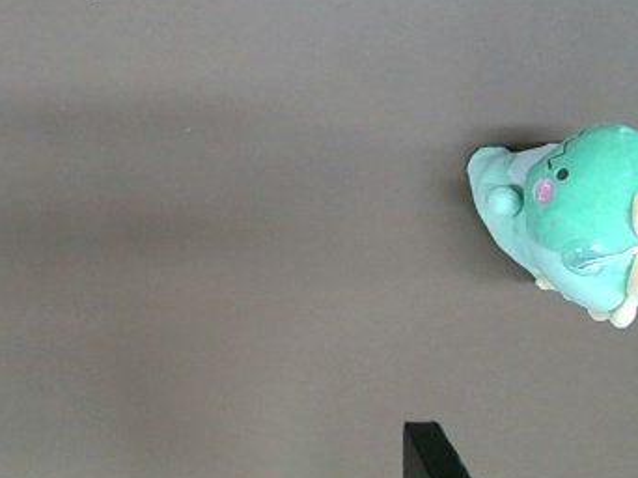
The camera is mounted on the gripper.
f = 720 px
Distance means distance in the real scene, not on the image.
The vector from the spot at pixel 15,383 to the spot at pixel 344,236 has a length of 347 mm.
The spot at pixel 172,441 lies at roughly 711 mm from the camera.
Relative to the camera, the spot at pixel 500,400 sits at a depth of 709 mm.
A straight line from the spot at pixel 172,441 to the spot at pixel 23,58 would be 388 mm long.
